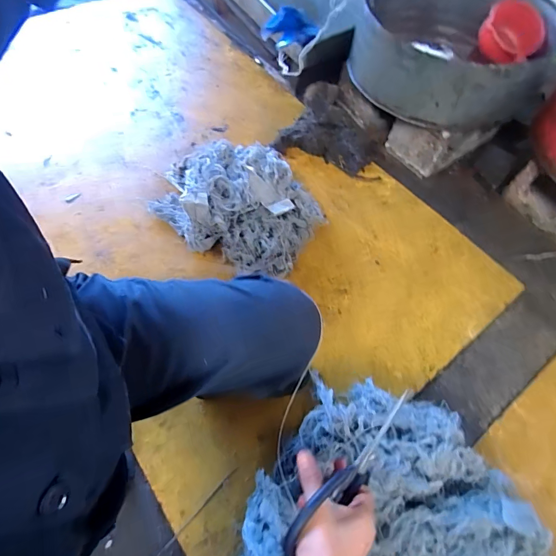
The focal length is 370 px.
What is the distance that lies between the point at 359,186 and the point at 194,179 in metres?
0.506

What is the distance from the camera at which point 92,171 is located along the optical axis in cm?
111.8

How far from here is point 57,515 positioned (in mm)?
244

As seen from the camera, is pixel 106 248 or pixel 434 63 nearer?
pixel 434 63

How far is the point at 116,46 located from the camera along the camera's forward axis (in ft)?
4.523

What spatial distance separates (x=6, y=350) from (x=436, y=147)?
1.133 metres

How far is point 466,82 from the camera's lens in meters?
0.891

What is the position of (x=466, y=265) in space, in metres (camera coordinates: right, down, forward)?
(0.519, -0.036, 1.019)

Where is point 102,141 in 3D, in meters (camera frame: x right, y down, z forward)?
(-0.578, -0.451, 1.181)

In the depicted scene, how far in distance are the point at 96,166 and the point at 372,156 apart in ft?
2.858

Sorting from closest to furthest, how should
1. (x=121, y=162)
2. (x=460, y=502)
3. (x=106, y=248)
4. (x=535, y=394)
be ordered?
(x=460, y=502) → (x=535, y=394) → (x=106, y=248) → (x=121, y=162)

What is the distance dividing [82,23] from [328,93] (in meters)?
1.063

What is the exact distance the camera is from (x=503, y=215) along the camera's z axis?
1.107 m

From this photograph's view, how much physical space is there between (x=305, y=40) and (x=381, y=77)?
0.305 m

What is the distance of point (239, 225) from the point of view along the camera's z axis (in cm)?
96.7

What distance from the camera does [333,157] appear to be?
1168 millimetres

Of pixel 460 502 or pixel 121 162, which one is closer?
pixel 460 502

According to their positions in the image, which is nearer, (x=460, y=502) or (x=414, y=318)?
(x=460, y=502)

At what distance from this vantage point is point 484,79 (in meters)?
0.886

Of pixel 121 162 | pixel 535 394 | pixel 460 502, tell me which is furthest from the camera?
pixel 121 162

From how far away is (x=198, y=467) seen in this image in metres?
0.772

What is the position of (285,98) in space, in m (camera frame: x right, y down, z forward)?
(0.026, -0.642, 1.275)

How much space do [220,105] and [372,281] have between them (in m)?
0.810
